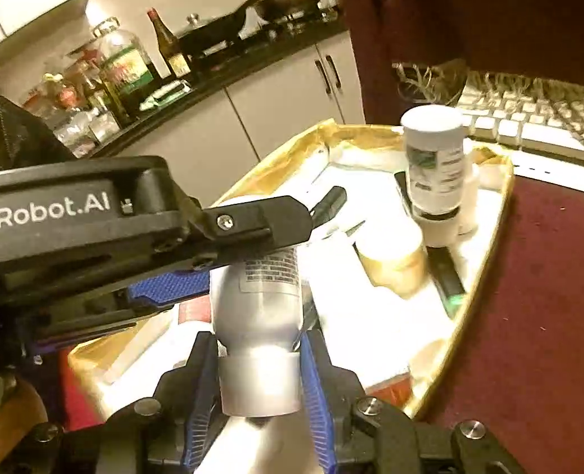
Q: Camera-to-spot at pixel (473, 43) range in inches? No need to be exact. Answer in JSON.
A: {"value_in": 10}
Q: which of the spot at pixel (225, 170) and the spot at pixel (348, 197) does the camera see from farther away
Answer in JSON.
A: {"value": "spot at pixel (225, 170)"}
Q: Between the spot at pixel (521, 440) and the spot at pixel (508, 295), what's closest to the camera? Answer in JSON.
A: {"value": "spot at pixel (521, 440)"}
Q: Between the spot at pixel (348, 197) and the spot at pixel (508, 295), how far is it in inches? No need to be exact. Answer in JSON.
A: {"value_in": 6}
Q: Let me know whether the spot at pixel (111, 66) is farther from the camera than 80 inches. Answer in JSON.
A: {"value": false}
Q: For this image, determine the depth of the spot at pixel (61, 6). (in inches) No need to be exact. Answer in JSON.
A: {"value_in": 27}
